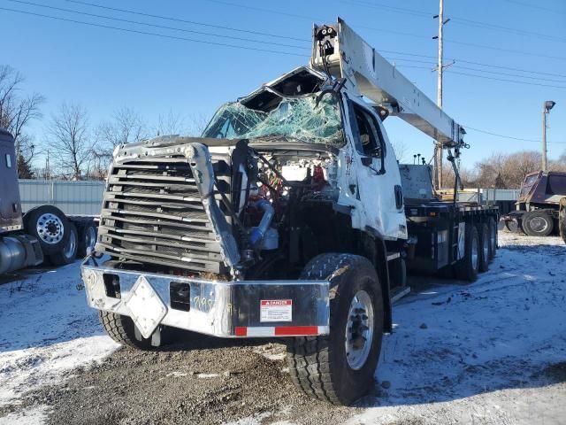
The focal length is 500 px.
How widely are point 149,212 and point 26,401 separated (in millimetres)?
1851

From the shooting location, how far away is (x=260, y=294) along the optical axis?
137 inches

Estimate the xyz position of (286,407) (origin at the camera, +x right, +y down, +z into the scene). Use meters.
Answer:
(0.02, 1.51, 3.89)

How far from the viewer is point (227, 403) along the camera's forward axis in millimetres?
3955

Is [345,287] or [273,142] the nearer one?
[345,287]

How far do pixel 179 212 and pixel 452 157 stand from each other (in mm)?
8006

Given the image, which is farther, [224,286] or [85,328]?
[85,328]

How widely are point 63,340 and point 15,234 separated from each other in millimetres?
5421

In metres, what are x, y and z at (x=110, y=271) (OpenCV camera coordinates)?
(-1.35, 0.46, 3.92)

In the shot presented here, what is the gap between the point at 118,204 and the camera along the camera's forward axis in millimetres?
3951

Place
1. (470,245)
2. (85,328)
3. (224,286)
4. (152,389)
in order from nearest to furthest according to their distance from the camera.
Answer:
(224,286) → (152,389) → (85,328) → (470,245)

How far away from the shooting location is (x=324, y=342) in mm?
3625

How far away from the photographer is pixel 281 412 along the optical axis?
3.81m

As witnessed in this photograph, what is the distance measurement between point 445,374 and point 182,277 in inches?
106

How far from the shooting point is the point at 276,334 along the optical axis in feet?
11.5

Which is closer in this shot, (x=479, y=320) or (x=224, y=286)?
(x=224, y=286)

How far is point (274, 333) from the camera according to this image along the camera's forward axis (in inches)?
138

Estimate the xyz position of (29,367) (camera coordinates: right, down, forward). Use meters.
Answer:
(-2.42, 1.47, 4.80)

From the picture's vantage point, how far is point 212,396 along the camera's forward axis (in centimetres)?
408

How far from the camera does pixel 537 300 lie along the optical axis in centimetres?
768

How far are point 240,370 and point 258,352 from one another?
0.52 meters

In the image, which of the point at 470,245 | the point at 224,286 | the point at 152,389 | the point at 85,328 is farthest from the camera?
the point at 470,245

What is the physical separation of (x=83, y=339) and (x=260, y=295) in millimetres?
3098
